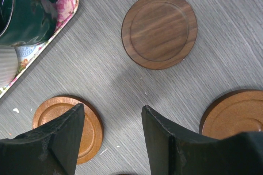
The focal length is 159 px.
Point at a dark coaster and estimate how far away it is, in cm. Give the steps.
Position in the image: (160, 33)
Opposite edges: (121, 35), (197, 35)
Apparent size = 197 - 121 = 76 px
Actual size ~ 8.9 cm
Depth = focal length * actual size / apparent size = 159 * 8.9 / 76 = 18.6 cm
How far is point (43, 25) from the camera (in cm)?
17.8
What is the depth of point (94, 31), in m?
0.206
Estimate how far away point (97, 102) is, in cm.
22.6
